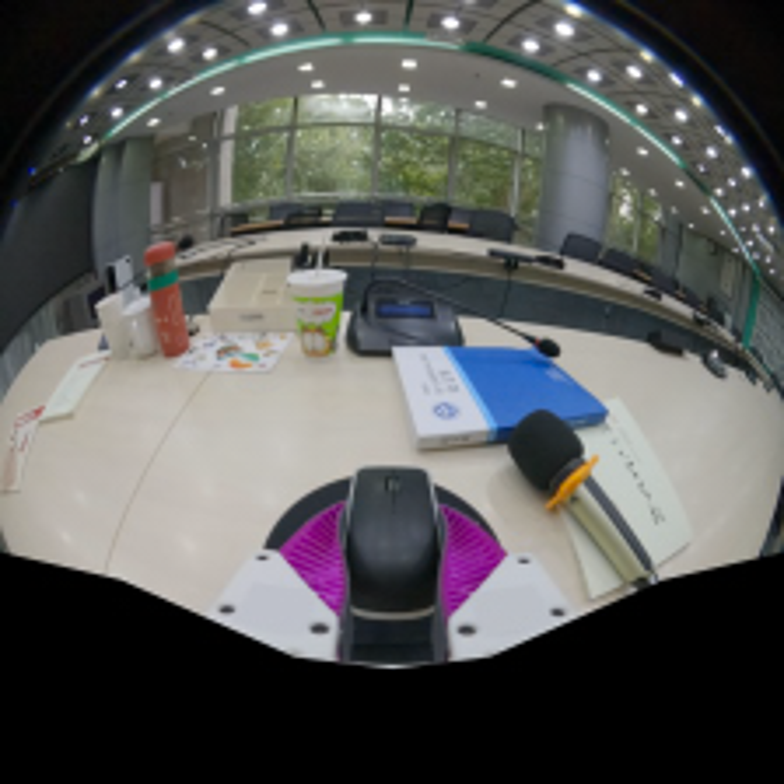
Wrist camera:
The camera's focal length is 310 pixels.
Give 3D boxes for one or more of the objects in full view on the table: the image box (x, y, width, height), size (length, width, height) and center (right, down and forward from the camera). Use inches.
black conference microphone: [508, 410, 150, 178], [10.1, 2.2, 2.9], [7.9, 4.7, 8.9] in

